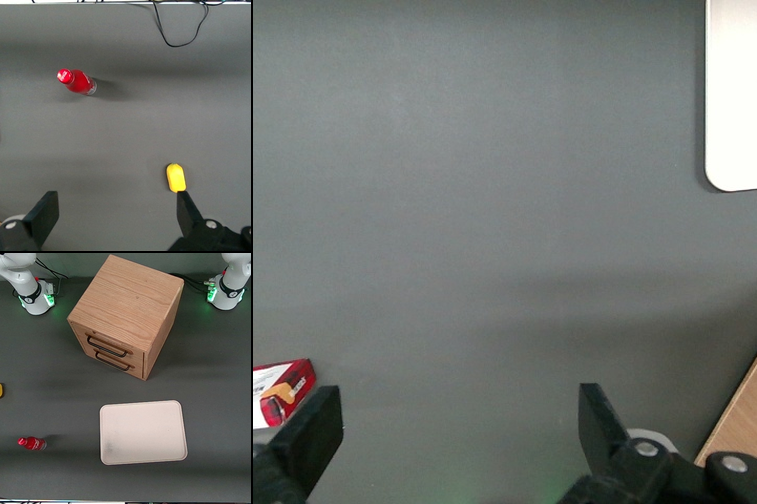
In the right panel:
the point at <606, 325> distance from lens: 0.593 m
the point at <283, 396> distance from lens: 0.527 m
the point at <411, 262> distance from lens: 0.567 m
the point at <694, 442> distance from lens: 0.639 m
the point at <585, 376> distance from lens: 0.610 m
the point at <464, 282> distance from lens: 0.575 m
